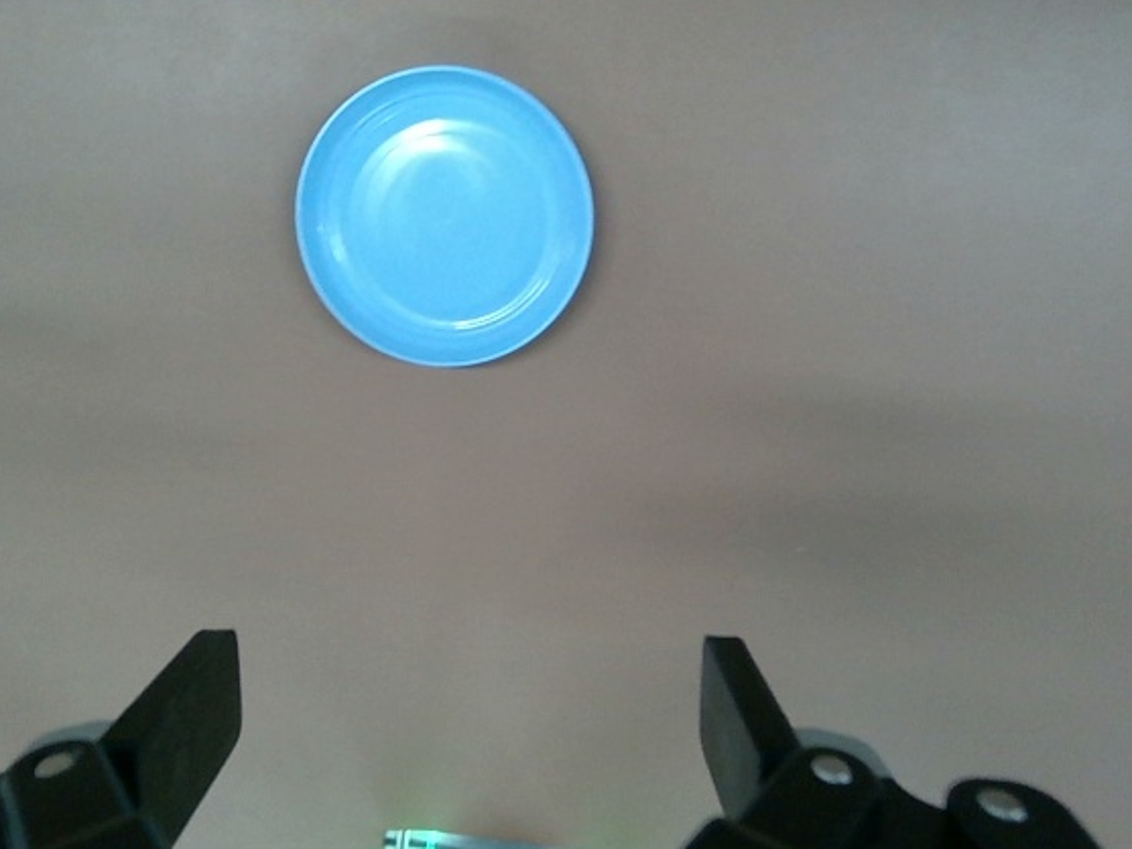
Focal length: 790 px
From the image, the width of the blue plate at (446,193) is estimated at 8 inches.
